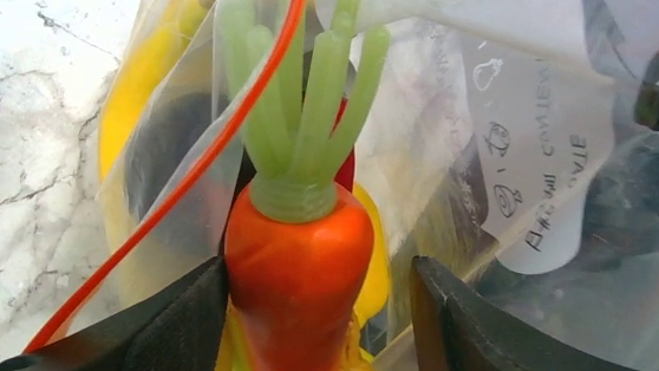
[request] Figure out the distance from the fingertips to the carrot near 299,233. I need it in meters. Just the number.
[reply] 0.027
